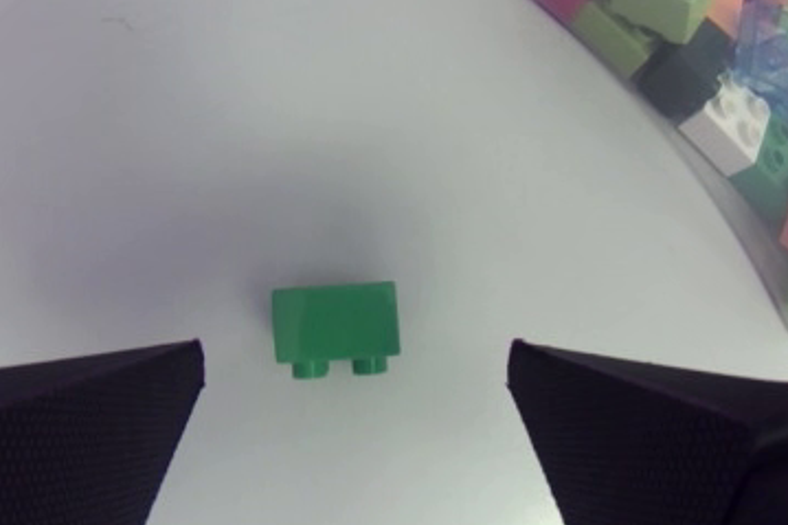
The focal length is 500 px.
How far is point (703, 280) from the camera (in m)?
0.161
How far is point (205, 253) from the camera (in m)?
0.158
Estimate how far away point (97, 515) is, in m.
0.059
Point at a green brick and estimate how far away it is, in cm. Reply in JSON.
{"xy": [334, 319], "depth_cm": 12.4}
